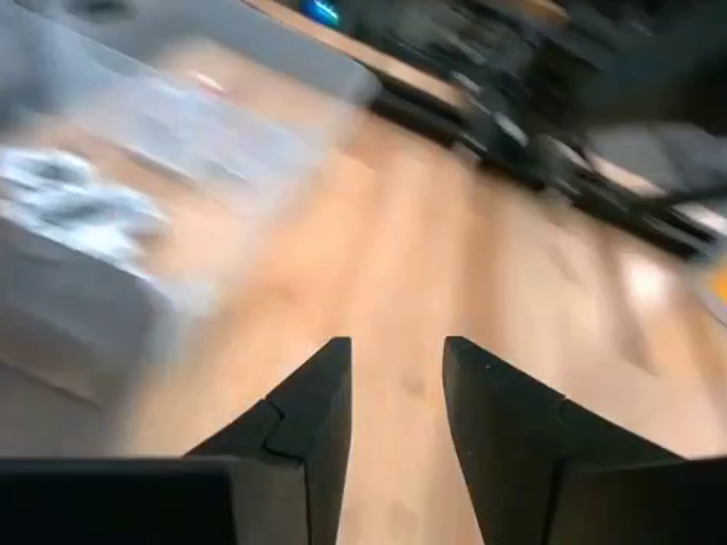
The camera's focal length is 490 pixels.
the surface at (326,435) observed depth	7.0 cm
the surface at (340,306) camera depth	31.4 cm
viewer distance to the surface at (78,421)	20.8 cm
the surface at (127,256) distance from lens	27.7 cm
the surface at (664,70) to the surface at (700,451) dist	31.2 cm
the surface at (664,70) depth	13.0 cm
